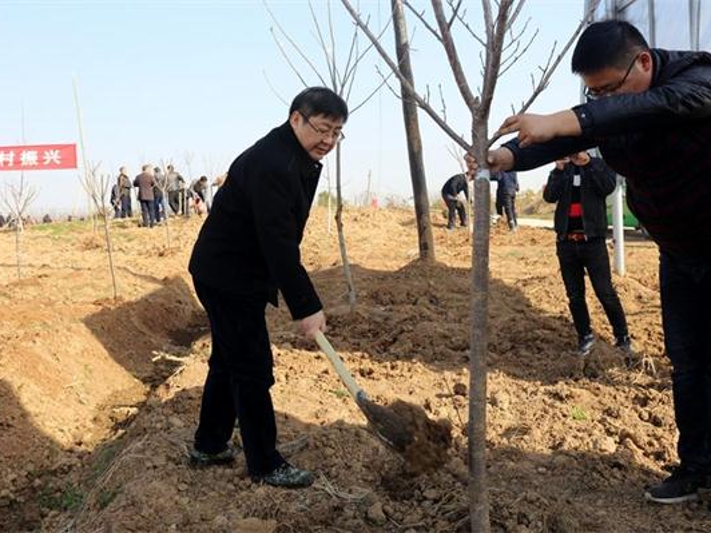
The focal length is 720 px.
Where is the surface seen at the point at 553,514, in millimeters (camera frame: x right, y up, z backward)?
(767, -961, -2784)

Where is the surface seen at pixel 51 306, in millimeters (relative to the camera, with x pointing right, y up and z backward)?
(-3458, -456, -8279)

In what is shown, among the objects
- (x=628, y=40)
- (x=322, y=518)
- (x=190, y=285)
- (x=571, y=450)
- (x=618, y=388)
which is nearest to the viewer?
(x=628, y=40)

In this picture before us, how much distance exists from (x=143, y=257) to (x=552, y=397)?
9998 millimetres

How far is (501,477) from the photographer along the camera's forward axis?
11.0 ft

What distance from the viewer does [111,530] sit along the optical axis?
3.00m

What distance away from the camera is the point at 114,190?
21.3 m

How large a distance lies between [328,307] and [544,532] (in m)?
5.13

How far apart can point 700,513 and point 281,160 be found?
2253 millimetres

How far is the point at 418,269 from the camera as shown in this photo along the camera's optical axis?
9145mm

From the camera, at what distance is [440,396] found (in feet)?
15.5

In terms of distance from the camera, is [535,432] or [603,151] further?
[535,432]

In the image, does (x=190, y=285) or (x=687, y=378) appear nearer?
(x=687, y=378)

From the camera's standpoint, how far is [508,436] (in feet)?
13.0

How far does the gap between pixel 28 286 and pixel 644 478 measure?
28.3 ft

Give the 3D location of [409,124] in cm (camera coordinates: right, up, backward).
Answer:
(69, 181, -925)

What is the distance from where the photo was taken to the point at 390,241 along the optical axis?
1489 cm

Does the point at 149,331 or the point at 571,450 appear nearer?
the point at 571,450

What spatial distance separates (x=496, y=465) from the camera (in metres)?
3.52

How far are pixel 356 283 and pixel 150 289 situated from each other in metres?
2.91

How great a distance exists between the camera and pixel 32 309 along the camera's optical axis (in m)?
8.04

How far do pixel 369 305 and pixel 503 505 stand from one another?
4.89m

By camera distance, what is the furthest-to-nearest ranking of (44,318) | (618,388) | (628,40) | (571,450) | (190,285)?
(190,285)
(44,318)
(618,388)
(571,450)
(628,40)
